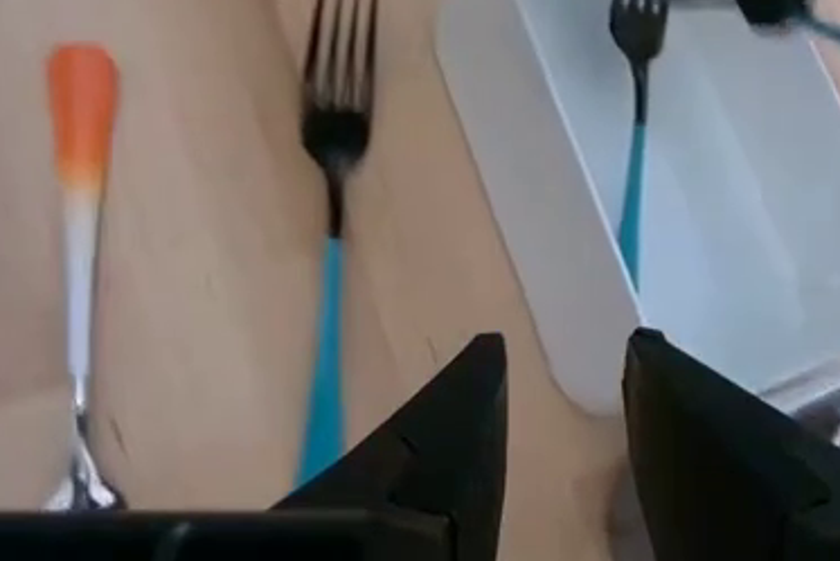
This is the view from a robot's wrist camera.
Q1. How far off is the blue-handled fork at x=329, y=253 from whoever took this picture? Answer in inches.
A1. 10.0 inches

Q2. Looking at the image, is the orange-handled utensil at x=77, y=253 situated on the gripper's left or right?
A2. Left

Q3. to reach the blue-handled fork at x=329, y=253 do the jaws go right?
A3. No

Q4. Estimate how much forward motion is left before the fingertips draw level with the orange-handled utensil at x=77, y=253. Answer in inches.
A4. 4.5 inches

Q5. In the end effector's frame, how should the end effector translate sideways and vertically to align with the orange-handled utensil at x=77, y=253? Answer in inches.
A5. 5.7 inches left, 1.2 inches down

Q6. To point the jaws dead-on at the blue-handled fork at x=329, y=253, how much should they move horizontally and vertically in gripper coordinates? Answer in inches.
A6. 2.8 inches left, 1.6 inches down

